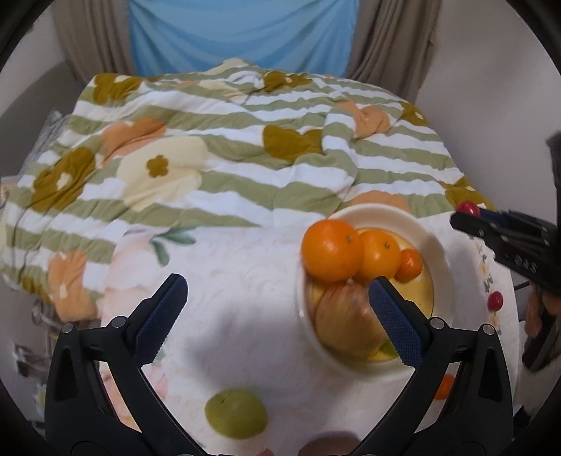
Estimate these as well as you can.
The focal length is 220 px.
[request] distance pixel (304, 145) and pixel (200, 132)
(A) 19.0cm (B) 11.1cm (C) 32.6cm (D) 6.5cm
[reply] C
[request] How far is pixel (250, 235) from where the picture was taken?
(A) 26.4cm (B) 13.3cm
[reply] A
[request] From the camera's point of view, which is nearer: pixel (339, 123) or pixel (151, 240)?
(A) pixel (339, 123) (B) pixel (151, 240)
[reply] B
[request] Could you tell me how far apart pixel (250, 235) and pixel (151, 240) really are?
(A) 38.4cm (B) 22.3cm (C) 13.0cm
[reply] C
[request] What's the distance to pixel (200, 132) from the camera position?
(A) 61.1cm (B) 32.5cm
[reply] A
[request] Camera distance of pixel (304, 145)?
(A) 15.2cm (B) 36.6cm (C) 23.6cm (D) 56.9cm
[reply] D
